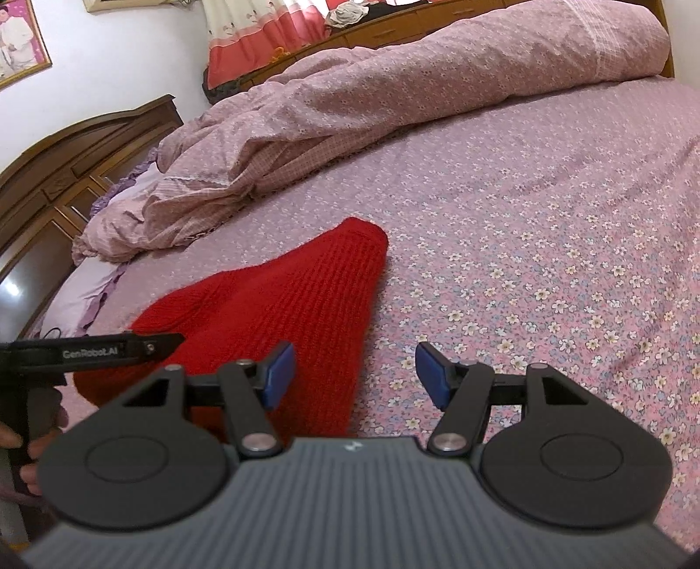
(1) Give me the direct distance from the surface at column 259, row 418 to the surface at column 477, row 158. In centimeters, please.
Solution: roughly 43.3cm
(2) How far apart, point to point, are the surface at column 156, row 114 and the surface at column 367, row 224? In centimeters, please.
Solution: roughly 200.5cm
(3) Give the depth of the surface at column 280, row 33 relative to the camera. In centimeters, please.
Solution: roughly 194.3cm
